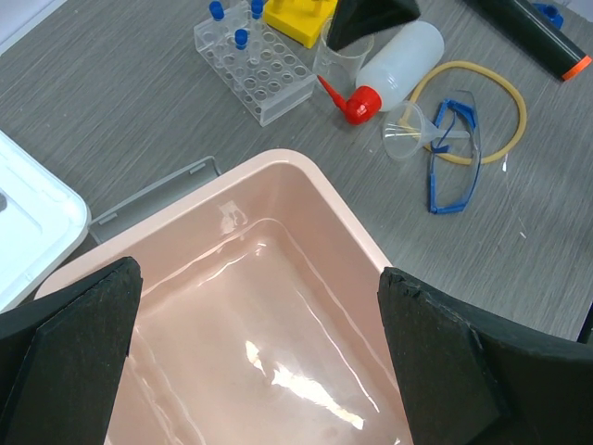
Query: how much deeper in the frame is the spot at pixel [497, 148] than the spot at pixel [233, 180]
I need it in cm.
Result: 22.0
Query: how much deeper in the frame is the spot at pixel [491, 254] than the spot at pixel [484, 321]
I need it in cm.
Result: 36.0
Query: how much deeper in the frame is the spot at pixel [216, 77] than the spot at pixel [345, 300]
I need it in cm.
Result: 11.6
